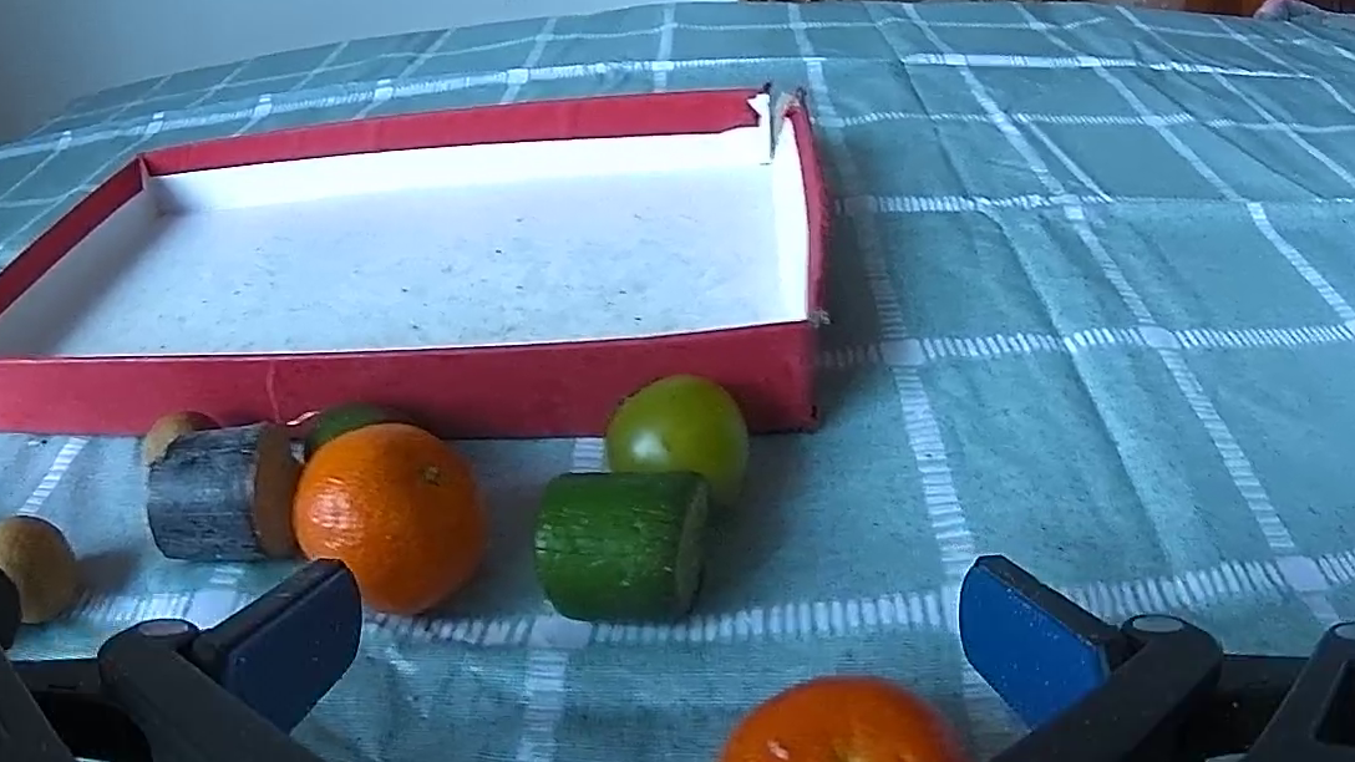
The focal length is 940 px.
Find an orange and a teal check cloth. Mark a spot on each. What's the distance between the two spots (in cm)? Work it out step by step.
Orange: at (391, 502), depth ≈ 18.9 cm
Teal check cloth: at (1158, 333), depth ≈ 27.8 cm
Gap in the image plane ≈ 22.4 cm
Depth gap = 27.8 - 18.9 = 8.9 cm
Distance = √(gap in the image plane² + depth gap²) = √(22.4² + 8.9²) = 24.1 cm
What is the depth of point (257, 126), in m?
0.550
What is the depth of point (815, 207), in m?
0.300
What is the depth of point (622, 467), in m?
0.219
